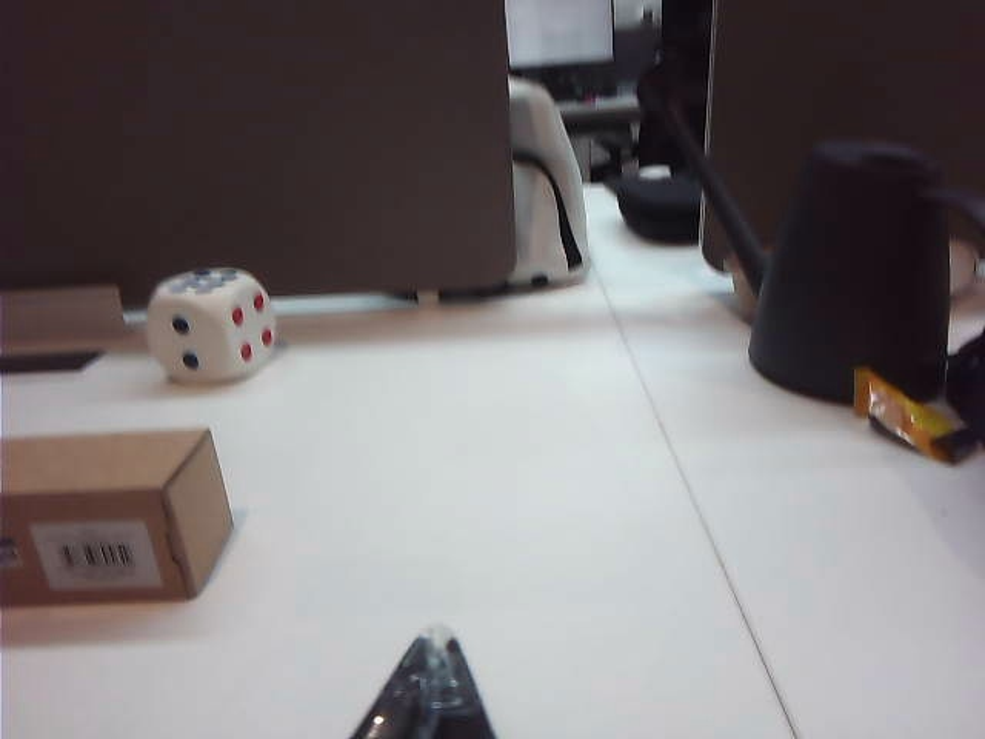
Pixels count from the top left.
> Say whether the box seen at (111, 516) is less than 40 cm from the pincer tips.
Yes
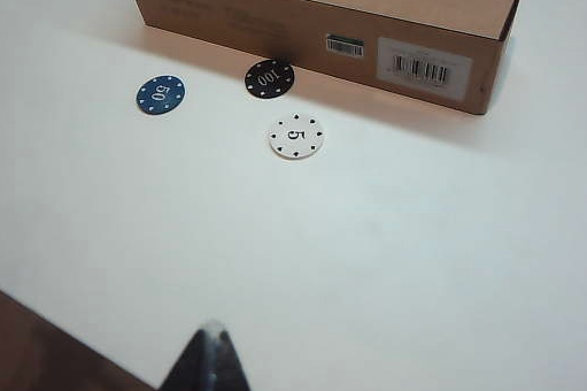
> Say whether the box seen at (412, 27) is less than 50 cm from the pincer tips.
Yes
